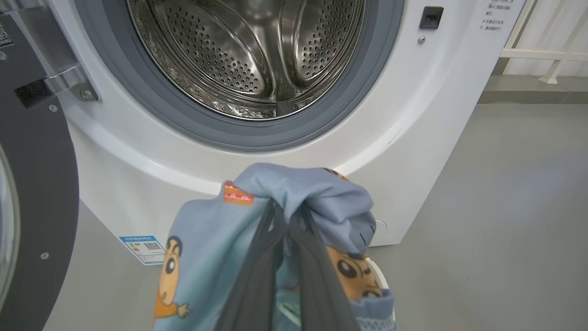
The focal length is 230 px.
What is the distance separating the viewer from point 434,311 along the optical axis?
419 millimetres

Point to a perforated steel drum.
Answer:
[247, 55]

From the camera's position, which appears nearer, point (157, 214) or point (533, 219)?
point (157, 214)

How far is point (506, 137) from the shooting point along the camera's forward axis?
89.1cm

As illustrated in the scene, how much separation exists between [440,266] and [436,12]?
49.4 cm

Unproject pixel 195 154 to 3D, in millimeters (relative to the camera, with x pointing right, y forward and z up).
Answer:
(-140, 323, 9)

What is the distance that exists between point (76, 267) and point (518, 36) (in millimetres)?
2079

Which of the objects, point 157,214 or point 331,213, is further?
point 157,214

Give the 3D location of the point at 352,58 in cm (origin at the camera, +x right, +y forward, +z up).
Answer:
(7.2, 28.1, 12.7)

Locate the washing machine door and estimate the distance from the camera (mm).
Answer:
(42, 207), 196 mm

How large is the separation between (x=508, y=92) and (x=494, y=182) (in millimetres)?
782

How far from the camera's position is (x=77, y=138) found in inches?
10.57

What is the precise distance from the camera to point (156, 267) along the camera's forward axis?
490mm

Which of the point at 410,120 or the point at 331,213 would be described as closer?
the point at 331,213

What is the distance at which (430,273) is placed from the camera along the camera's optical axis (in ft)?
1.562

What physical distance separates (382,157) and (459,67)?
14.4cm

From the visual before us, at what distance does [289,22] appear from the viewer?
0.509 meters

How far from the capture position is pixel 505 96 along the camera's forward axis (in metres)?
1.144

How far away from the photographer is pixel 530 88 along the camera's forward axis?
113.8 centimetres
